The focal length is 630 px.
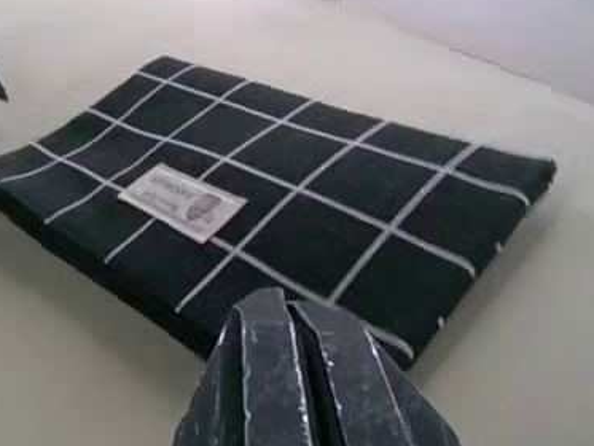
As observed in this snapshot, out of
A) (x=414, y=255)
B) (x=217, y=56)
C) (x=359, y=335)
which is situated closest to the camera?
(x=359, y=335)

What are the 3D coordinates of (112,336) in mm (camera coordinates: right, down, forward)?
(-64, 39, 211)

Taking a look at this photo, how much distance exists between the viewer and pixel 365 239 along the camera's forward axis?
0.213 metres

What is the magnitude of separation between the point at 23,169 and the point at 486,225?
197mm

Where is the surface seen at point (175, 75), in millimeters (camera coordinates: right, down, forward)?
(-63, -76, 322)

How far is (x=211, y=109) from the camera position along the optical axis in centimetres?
29.2

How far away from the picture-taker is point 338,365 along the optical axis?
0.233ft

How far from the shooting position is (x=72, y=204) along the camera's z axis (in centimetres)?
25.2

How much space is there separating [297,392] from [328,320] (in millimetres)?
15

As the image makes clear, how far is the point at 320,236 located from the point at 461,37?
0.150 meters

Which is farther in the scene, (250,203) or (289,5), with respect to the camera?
(289,5)

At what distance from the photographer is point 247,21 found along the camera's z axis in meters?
0.358

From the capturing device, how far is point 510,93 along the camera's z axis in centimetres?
26.8

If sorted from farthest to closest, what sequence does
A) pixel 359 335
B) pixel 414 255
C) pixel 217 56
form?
pixel 217 56, pixel 414 255, pixel 359 335

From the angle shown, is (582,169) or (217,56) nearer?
(582,169)

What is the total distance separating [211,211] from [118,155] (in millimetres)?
66

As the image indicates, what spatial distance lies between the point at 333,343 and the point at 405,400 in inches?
0.43

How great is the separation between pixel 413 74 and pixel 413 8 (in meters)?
0.067

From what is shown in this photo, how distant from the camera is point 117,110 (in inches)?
12.02

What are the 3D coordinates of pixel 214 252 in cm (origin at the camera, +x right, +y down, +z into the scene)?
(-2.9, 1.0, 22.1)

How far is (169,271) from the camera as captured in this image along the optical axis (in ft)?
0.716

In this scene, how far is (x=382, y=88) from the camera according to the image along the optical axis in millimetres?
288

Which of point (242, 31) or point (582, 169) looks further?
point (242, 31)
